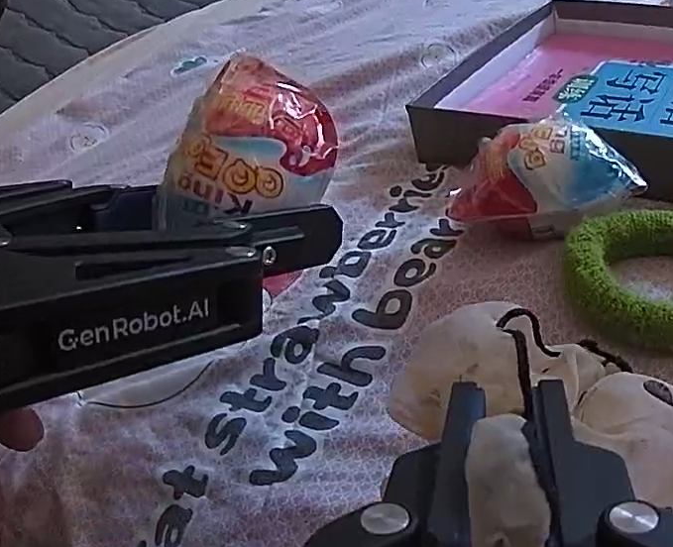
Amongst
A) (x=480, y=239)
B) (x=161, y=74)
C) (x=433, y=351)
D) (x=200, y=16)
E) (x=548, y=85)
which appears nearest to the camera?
(x=433, y=351)

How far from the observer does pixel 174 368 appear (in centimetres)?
25.4

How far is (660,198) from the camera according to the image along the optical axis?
9.83 inches

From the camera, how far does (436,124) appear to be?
12.46 inches

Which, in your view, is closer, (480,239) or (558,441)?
(558,441)

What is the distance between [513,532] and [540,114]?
30.5 centimetres

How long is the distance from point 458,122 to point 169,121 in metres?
0.26

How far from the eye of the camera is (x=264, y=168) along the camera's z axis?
0.18 meters

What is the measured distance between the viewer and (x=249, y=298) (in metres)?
0.13

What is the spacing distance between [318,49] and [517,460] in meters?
0.49

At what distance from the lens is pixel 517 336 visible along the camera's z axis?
0.14m

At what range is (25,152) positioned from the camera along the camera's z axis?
48.2cm

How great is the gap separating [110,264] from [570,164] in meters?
0.18

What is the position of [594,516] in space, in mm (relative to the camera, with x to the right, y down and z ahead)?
(36, 36, 78)

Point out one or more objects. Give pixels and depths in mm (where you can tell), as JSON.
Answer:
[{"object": "cream cloth pouch", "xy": [635, 429], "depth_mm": 116}, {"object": "green knitted ring", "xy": [664, 278]}]

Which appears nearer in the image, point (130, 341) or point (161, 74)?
point (130, 341)

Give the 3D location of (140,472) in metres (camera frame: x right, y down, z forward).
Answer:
(-0.079, 0.075, 0.218)

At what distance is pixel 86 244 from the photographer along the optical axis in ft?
0.43
